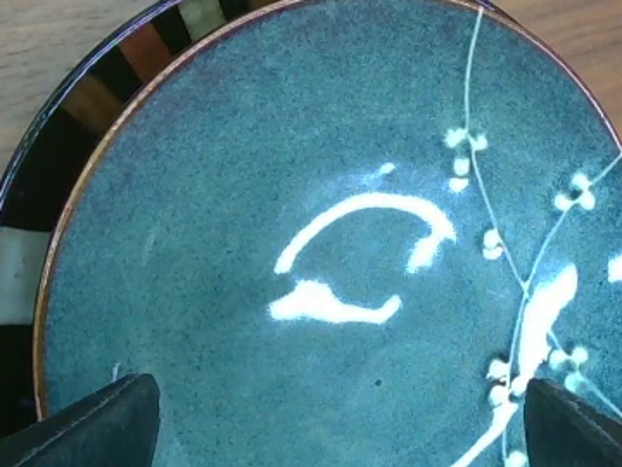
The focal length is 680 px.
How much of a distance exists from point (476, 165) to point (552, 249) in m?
0.046

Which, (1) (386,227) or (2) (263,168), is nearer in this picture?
(2) (263,168)

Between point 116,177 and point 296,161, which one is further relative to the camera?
point 296,161

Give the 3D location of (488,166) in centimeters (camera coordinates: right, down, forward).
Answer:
(6.1, -2.3, 23.0)

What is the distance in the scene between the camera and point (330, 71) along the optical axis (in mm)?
201

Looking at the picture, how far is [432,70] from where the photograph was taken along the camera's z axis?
0.212 meters

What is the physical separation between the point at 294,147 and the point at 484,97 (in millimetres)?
67

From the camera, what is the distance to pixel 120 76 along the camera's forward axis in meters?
0.185

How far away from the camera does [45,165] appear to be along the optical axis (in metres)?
0.180

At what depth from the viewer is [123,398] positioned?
128 mm

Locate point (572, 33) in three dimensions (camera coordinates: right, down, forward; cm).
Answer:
(10.4, -7.9, 26.3)

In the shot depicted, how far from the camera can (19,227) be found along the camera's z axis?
0.588 ft

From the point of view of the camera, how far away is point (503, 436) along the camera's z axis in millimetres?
244

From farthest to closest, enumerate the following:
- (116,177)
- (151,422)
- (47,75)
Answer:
1. (47,75)
2. (116,177)
3. (151,422)

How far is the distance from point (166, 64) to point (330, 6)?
4.9cm

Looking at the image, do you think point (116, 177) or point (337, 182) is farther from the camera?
point (337, 182)

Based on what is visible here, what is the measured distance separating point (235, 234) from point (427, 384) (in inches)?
3.47

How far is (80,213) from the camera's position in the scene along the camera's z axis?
17.3 cm

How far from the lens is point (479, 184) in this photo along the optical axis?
9.10 inches

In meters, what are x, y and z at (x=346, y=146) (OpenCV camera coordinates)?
(0.011, -0.027, 0.212)

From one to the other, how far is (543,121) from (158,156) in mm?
129

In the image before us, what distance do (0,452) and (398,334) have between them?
0.490 ft

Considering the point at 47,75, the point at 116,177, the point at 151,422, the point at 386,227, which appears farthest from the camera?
the point at 386,227
